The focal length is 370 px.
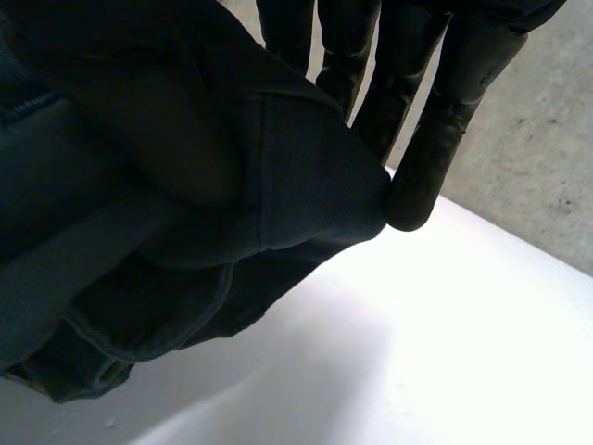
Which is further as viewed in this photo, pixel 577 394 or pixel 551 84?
pixel 551 84

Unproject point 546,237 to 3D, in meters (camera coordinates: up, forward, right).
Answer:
(-0.028, 0.544, 0.380)

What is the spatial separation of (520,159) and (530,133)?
3.9 centimetres

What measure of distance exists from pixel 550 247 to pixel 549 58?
0.881ft

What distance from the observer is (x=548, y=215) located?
1.758 ft

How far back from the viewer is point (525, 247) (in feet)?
1.716

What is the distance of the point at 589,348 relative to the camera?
0.330 m

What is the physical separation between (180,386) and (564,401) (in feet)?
0.837

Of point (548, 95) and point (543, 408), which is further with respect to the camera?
point (548, 95)

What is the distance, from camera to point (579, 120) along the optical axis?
1.621 ft

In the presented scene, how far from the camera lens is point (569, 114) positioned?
1.636ft

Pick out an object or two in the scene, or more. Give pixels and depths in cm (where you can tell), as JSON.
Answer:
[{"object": "table", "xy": [462, 352], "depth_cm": 26.6}, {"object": "cloth", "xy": [310, 181]}]

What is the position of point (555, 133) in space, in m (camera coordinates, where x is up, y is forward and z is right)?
(0.121, 0.512, 0.371)

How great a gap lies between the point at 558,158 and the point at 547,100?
0.083 m

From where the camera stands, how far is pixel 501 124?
548mm

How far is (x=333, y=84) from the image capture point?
0.147 metres

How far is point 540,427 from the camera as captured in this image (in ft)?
0.724
